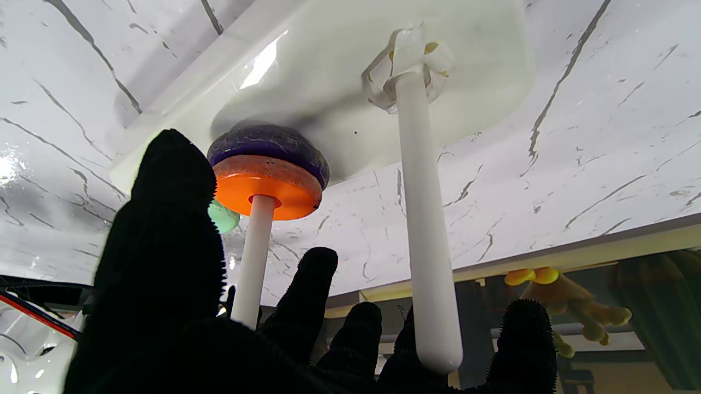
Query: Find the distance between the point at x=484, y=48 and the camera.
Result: Around 9.4 cm.
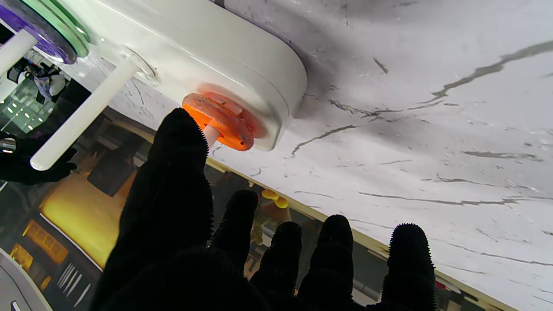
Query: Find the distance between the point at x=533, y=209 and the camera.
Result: Around 12.4 cm.
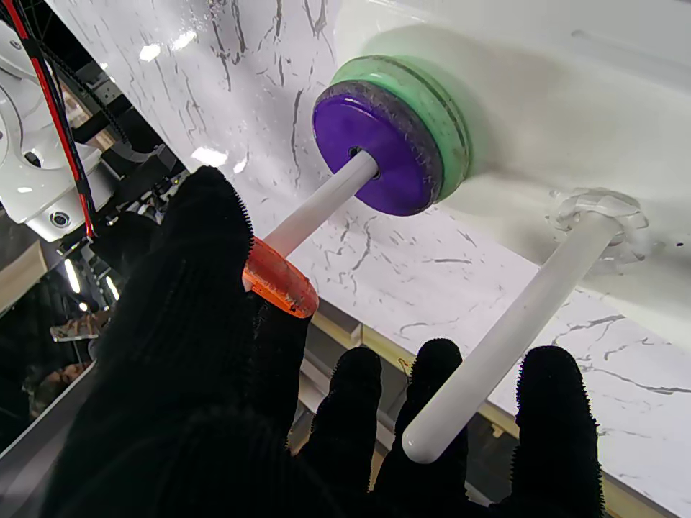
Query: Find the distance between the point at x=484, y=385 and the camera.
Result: Around 10.0 cm.
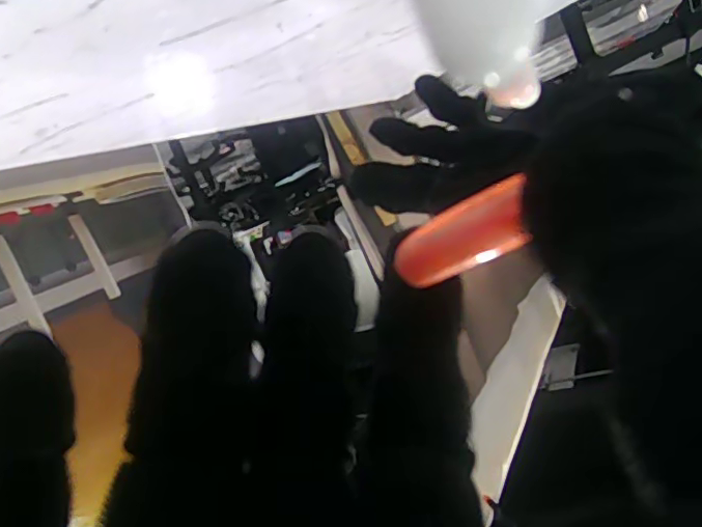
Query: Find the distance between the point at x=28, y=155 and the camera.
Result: Around 35.0 cm.
